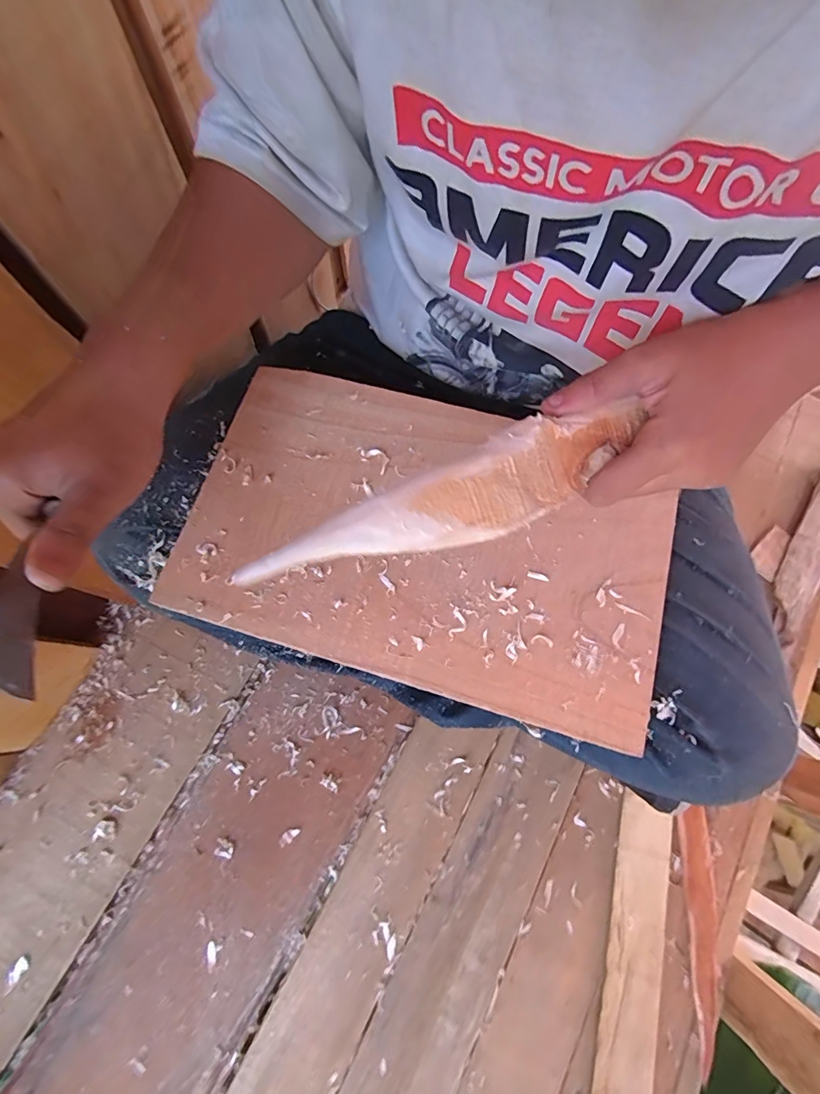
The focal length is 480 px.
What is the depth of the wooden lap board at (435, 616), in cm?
33.4
